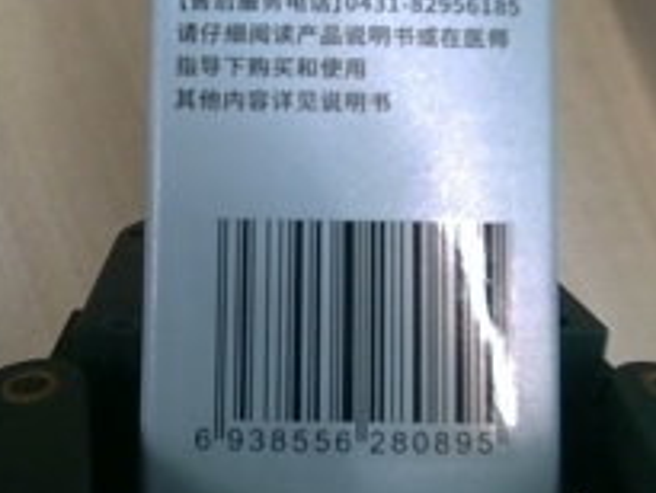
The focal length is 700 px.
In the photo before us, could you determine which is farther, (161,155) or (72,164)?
(72,164)

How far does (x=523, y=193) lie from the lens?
0.240 feet

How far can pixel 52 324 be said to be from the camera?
0.146 metres

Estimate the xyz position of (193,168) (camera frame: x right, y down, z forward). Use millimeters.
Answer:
(-14, -8, 69)

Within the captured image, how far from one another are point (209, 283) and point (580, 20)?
0.129m

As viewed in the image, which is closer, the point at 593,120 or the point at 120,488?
the point at 120,488

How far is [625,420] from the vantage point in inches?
2.90

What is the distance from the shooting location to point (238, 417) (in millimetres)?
67

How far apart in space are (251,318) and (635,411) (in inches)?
1.56

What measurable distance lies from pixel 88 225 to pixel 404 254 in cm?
9.8

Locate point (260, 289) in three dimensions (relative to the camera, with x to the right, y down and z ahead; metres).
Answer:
(-0.007, 0.004, 0.068)

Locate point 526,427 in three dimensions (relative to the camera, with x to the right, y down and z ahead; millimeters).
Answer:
(19, 18, 71)

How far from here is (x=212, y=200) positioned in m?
0.069

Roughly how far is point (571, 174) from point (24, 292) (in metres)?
0.123

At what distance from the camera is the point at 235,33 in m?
0.069

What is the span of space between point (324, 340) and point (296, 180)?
0.016 meters

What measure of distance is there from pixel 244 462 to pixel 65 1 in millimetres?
121

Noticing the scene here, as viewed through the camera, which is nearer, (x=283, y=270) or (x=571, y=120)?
(x=283, y=270)

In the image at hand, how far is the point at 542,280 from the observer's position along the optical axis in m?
0.073

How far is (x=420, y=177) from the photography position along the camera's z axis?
0.233ft

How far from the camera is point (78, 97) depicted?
0.147 m
